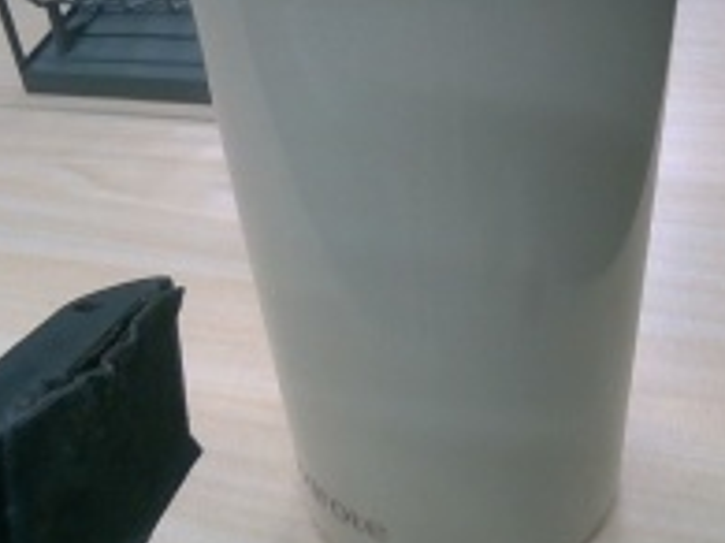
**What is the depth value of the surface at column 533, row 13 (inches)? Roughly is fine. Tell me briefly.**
It's roughly 4 inches from the lens.

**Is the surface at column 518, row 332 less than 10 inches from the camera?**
Yes.

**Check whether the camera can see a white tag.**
No.

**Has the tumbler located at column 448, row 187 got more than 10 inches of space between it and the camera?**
No.

